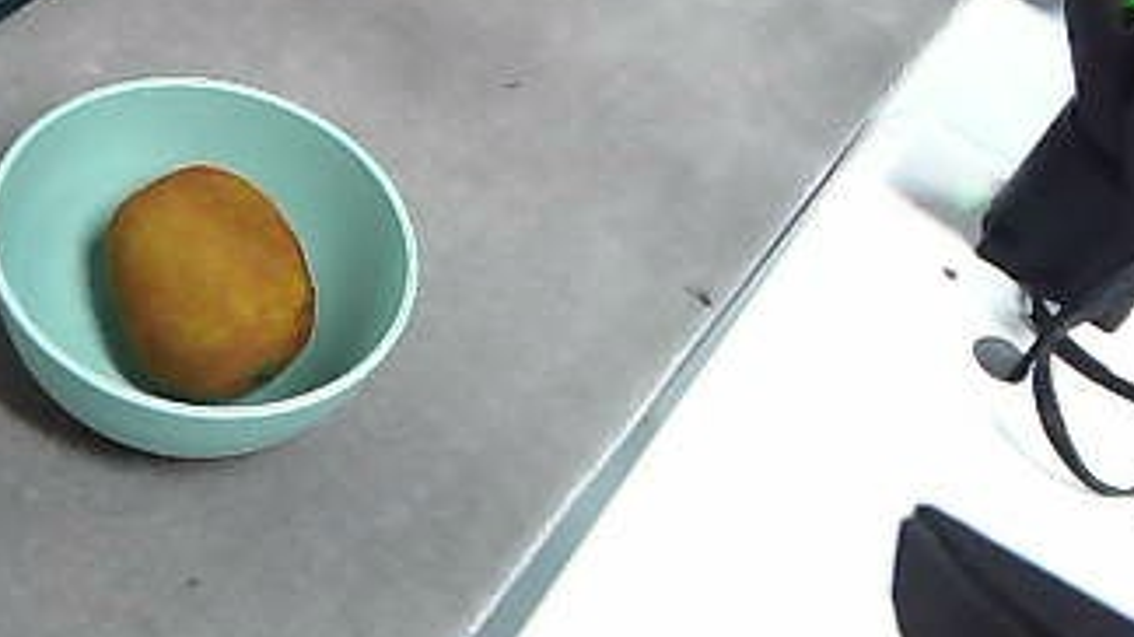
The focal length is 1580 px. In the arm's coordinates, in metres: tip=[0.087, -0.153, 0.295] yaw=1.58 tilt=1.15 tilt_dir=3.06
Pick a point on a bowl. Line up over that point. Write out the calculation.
Bowl: at (40, 257)
Going straight down, the gripper lands: below the image
Gap right in the image ≈ -0.044 m
Gap up in the image ≈ 0.244 m
Image right, in the arm's axes = (cos(yaw), sin(yaw)) = (cos(1.58), sin(1.58)) = (-0.009, 1.000)
Image up, in the arm's axes = (-sin(yaw), cos(yaw)) = (-1.000, -0.009)
Move = gap right × image right + gap up × image up = -0.044 × (-0.009, 1.000) + 0.244 × (-1.000, -0.009) = (-0.244, -0.046) m
Goal = tip + move = (0.087, -0.153) + (-0.244, -0.046) = (-0.157, -0.199) m
Distance to move = √((-0.244)² + (-0.046)²) = 0.248 m
Lined up before moving (within 0.02 m)? 0.248 ≥ 0.02, so no
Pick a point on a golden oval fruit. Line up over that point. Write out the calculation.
Golden oval fruit: at (211, 278)
Going straight down, the gripper lands: below the image
Gap right in the image ≈ 0.005 m
Gap up in the image ≈ 0.228 m
Image right, in the arm's axes = (cos(yaw), sin(yaw)) = (cos(1.58), sin(1.58)) = (-0.009, 1.000)
Image up, in the arm's axes = (-sin(yaw), cos(yaw)) = (-1.000, -0.009)
Move = gap right × image right + gap up × image up = 0.005 × (-0.009, 1.000) + 0.228 × (-1.000, -0.009) = (-0.228, 0.003) m
Goal = tip + move = (0.087, -0.153) + (-0.228, 0.003) = (-0.141, -0.150) m
Distance to move = √((-0.228)² + 0.003²) = 0.228 m
Lined up before moving (within 0.02 m)? 0.228 ≥ 0.02, so no
